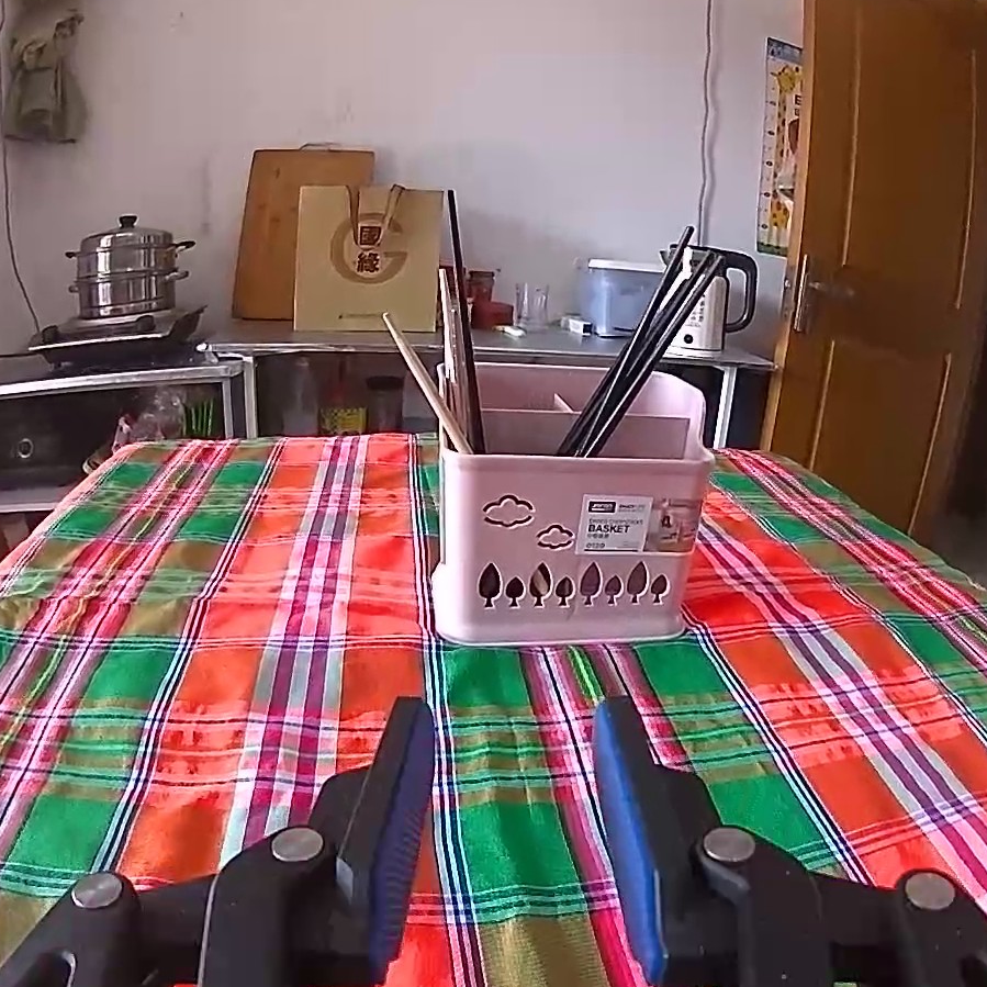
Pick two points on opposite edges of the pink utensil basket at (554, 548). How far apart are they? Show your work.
Physical size ≈ 14.3 cm
Edges: (440, 500), (701, 517)
Size in the image = sqrt((701 - 440)^2 + (517 - 500)^2) = 262 px
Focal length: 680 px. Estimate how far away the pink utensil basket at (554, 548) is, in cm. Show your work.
Depth = focal length * physical size / size in the image = 680 * 14.3 / 262 = 37.1 cm
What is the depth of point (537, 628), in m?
0.380
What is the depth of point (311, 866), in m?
0.077
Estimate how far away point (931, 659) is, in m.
0.376
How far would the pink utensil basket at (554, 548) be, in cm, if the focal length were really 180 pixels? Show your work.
Depth = focal length * physical size / size in the image = 180 * 14.3 / 262 = 9.8 cm
